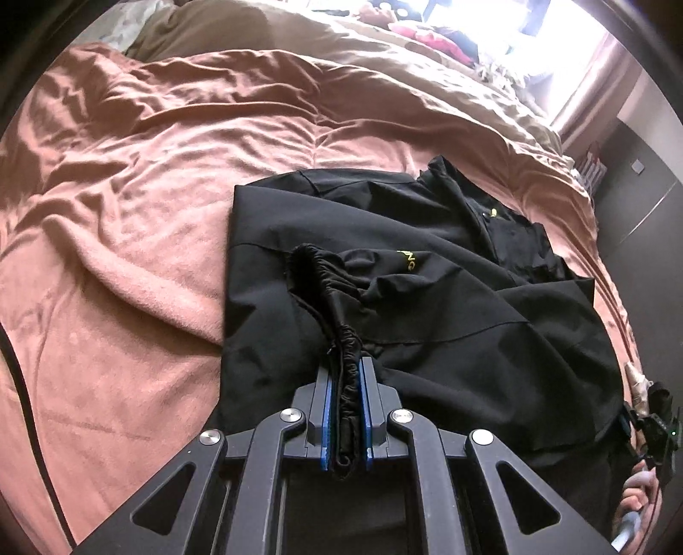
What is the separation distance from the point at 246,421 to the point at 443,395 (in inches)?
3.94

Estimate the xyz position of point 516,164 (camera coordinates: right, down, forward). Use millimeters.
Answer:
(367, -280, 416)

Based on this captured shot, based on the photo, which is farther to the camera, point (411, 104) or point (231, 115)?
point (411, 104)

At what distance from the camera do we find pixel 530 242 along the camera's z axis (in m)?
0.30

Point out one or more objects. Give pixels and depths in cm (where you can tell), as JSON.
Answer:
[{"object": "dark wall panel", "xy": [640, 213]}, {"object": "brown blanket", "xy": [127, 213], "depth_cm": 17.3}, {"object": "beige duvet", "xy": [341, 38]}, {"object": "large black jacket", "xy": [427, 299], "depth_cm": 15.2}]

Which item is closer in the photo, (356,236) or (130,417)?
(130,417)

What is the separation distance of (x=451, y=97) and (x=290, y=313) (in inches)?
27.06

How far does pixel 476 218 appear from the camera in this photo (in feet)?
0.85

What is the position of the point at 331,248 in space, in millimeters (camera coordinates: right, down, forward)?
(-8, -32, 175)

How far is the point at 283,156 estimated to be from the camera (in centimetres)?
26.8

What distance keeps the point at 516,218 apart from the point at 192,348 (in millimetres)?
448

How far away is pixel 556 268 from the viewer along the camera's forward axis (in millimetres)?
295

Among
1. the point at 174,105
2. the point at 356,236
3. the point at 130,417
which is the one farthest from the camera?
the point at 174,105

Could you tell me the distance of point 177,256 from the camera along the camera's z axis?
171 mm

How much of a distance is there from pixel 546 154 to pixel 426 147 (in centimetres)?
51.1

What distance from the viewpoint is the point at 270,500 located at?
0.04 m

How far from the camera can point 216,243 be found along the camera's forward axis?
186mm

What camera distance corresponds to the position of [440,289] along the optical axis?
6.11 inches
